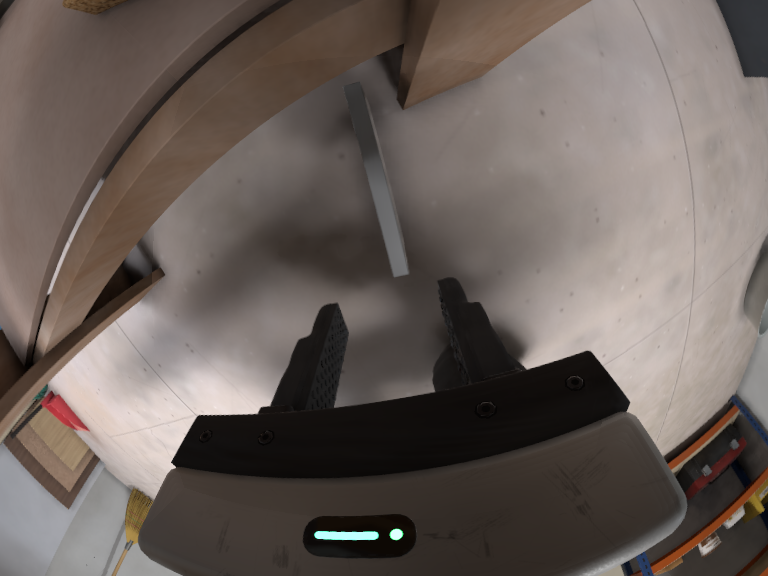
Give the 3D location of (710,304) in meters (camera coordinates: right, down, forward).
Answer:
(0.890, 0.045, 0.447)

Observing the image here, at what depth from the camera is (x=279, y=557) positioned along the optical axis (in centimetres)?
3.2

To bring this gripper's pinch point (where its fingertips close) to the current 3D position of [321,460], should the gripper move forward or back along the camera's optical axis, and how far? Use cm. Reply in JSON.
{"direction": "back", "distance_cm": 10.0}

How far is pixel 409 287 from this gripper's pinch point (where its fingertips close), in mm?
290

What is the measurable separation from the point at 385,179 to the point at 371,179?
1.3 cm

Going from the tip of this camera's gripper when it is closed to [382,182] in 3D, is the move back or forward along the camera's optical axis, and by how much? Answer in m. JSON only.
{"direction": "forward", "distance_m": 0.100}

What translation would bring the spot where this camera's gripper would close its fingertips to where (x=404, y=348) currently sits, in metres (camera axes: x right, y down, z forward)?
(0.031, 0.091, 0.335)

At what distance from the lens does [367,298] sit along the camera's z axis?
1.472 feet

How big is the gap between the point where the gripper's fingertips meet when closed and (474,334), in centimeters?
6.2

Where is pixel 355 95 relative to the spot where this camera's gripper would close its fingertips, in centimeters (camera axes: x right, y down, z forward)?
(-2.8, -17.8, 6.6)

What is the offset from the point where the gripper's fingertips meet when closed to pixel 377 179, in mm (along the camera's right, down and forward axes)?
(-9, -107, 99)

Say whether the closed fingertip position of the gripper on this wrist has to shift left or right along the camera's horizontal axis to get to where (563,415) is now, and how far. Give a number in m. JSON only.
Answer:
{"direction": "right", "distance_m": 0.031}

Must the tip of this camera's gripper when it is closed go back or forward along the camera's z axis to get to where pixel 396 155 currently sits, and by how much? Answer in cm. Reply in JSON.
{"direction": "forward", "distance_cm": 20.7}

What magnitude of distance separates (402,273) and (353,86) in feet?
0.601

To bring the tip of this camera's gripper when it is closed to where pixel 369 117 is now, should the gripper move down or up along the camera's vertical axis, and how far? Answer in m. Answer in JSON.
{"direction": "up", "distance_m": 0.159}

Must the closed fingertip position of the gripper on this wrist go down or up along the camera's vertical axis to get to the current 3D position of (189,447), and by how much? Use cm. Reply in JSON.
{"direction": "down", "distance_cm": 3.3}

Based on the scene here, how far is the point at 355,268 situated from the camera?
1.404ft

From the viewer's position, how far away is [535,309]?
1.488 feet

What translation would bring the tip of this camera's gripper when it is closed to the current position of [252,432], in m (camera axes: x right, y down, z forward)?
(-0.036, 0.026, -0.090)
